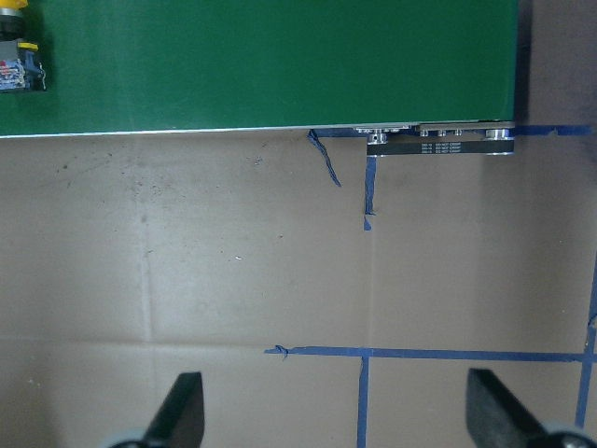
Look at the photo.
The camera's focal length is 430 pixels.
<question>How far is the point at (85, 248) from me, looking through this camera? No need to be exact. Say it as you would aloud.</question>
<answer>forty-nine centimetres</answer>
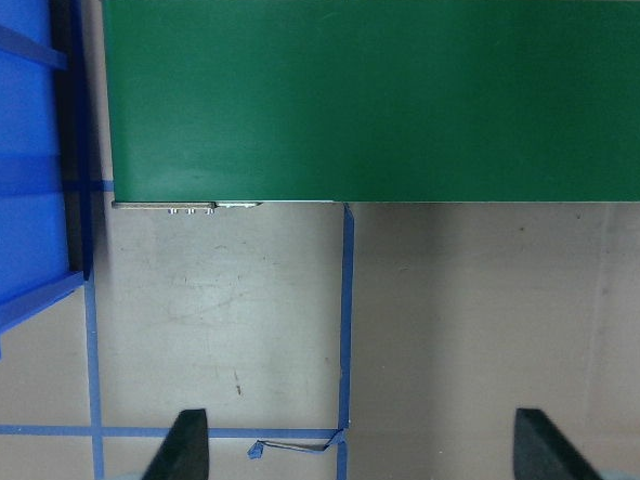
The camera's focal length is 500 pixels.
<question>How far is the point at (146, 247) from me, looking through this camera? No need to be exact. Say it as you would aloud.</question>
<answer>forty-seven centimetres</answer>
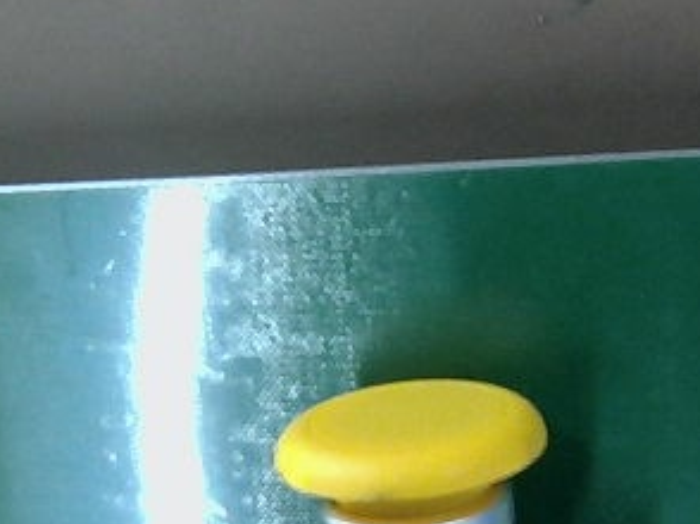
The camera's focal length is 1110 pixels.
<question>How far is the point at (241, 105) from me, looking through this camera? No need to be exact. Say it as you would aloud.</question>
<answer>twenty-five centimetres</answer>
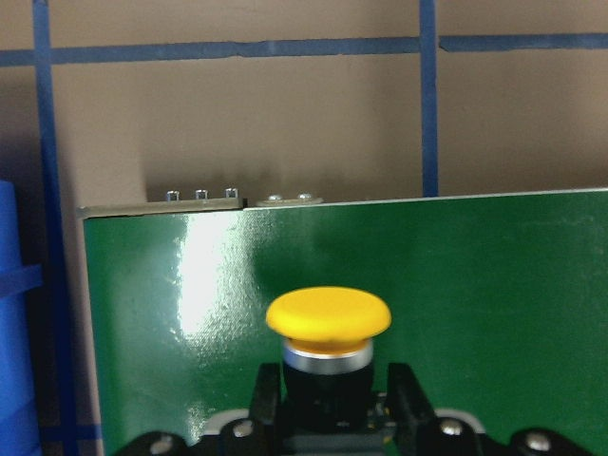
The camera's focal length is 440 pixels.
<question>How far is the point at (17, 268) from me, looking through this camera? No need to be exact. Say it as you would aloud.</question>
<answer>twenty-six centimetres</answer>
